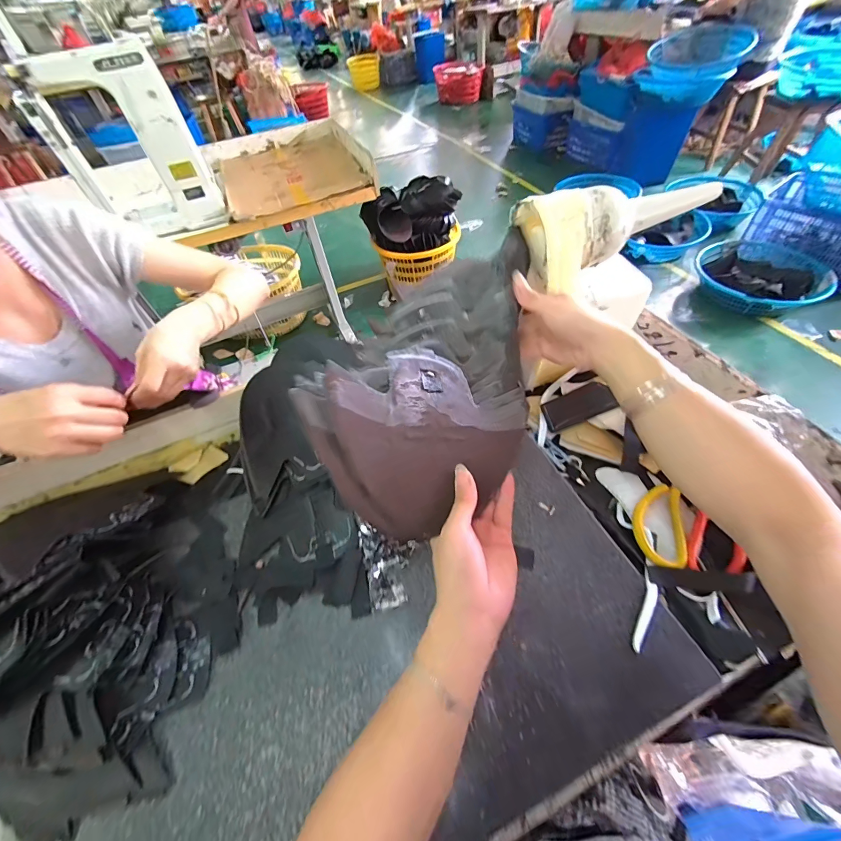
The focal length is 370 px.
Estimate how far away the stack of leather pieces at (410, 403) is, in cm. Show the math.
Edge pixels: (308, 439), (530, 260)
Actual size ~ 30.3 cm
Size in pixels = sqrt((530 - 308)**2 + (439 - 260)**2) = 285 px
Depth = focal length * actual size / size in pixels = 370 * 30.3 / 285 = 39.3 cm
